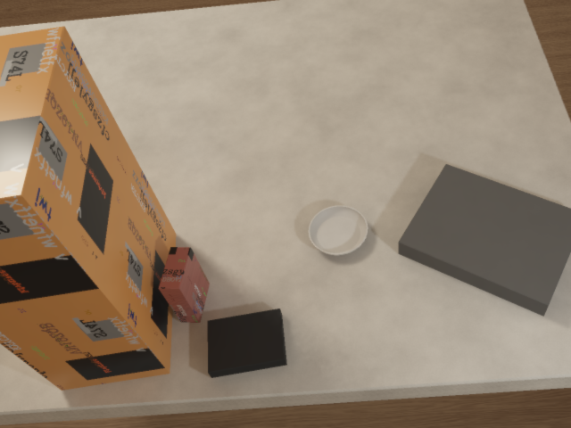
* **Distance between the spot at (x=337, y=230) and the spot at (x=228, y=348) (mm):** 158 mm
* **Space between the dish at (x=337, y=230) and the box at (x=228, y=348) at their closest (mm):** 71 mm
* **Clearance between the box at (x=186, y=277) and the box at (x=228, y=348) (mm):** 11 mm
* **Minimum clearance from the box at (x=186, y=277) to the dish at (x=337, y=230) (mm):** 105 mm
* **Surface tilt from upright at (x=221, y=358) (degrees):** 90°
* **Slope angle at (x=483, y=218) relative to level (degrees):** 0°
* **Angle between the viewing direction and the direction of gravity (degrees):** 38°
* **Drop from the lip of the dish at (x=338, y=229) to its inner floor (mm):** 8 mm
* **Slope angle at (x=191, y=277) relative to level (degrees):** 90°
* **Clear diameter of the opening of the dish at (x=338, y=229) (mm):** 56 mm
